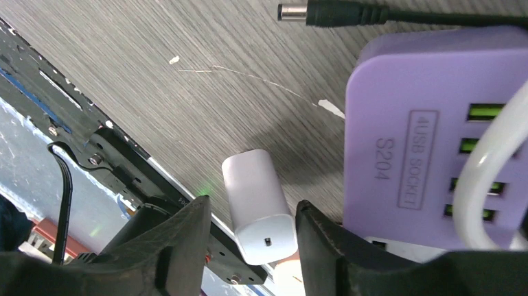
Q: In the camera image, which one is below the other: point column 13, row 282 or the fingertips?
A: point column 13, row 282
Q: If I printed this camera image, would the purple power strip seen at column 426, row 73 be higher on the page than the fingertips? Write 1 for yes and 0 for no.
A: 1
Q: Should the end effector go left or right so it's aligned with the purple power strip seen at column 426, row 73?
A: right
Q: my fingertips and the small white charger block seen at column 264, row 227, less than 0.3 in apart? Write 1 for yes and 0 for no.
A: 0
